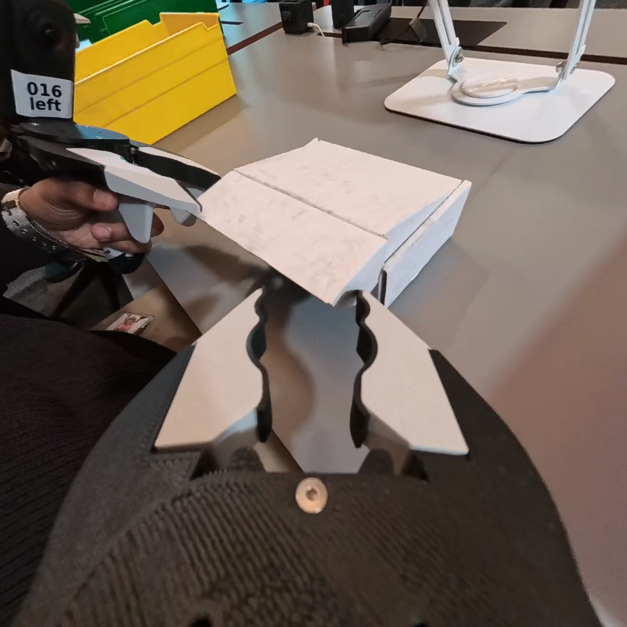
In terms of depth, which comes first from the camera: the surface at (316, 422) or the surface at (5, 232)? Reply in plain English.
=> The surface at (316, 422), it seems.
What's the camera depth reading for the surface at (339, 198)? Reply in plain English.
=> Its depth is about 17.7 centimeters.
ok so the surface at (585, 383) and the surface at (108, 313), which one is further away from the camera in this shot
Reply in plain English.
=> The surface at (108, 313) is the farther one.
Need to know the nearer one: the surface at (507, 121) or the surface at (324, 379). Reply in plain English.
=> The surface at (324, 379).
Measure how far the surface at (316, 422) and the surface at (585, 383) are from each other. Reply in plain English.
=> About 16.8 centimeters, straight-line.
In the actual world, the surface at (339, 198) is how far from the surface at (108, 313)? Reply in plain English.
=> Around 136.0 centimeters, point to point.
